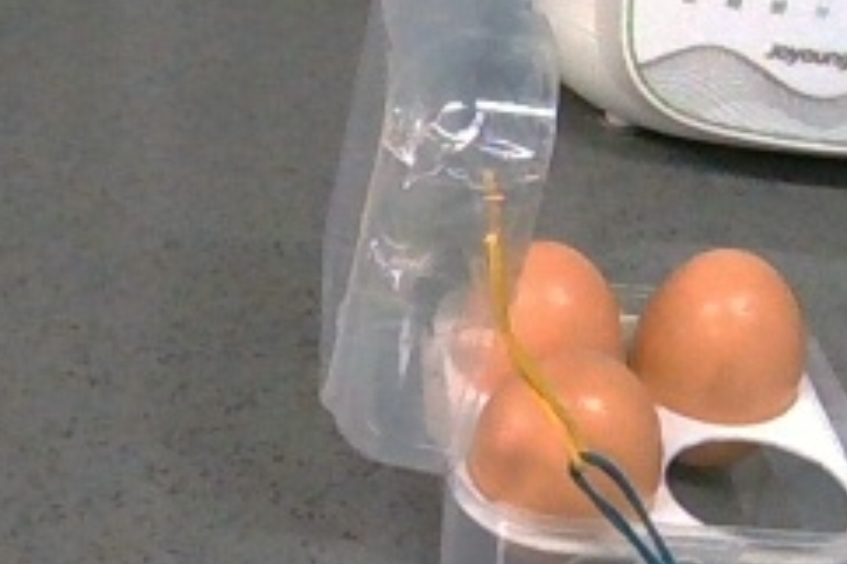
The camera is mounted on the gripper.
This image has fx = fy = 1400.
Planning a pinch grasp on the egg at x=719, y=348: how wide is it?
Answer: 1.6 inches.
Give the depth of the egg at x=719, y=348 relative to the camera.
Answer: 13.3 inches.
